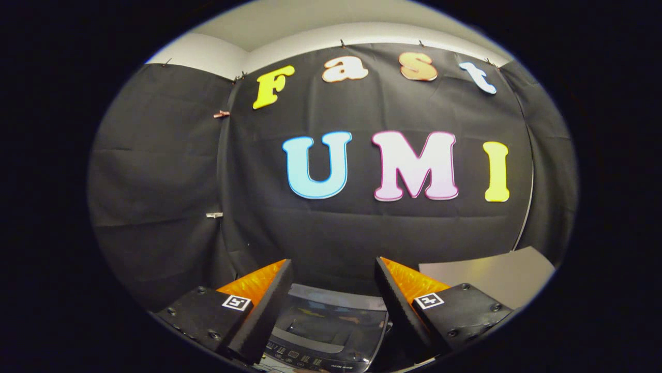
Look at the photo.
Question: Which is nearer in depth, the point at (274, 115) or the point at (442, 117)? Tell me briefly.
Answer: Looks like the point at (442, 117).

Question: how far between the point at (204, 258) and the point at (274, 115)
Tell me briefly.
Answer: Looks like 1.010 m.

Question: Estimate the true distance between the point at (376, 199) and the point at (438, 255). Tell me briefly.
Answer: About 0.411 m apart.

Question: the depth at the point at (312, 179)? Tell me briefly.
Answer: It's about 0.742 m away.

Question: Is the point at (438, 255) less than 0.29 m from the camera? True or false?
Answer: false

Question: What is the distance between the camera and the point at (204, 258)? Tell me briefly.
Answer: Roughly 0.676 m from the viewpoint.

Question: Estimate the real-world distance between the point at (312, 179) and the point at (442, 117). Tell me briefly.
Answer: roughly 0.680 m

